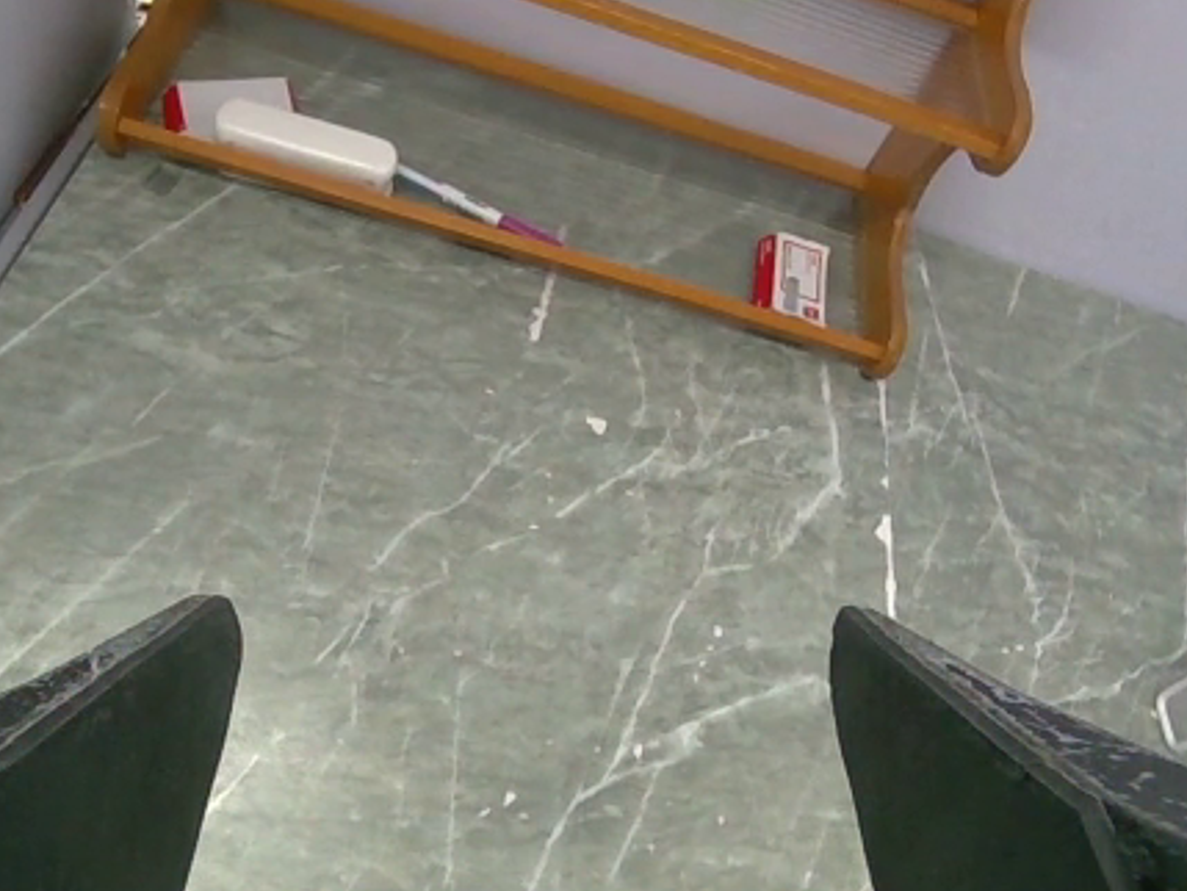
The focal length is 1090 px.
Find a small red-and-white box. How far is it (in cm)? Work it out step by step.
Pixel: (792, 269)
Edges: (756, 273), (825, 282)
Span in the image = √((825 - 756)² + (282 - 273)²) = 70 px
True span ≈ 4.5 cm
Distance = focal length × true span / span in the image = 1090 × 4.5 / 70 = 70.1 cm
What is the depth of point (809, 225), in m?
0.758
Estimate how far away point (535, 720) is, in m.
0.503
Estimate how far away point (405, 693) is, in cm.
49.4
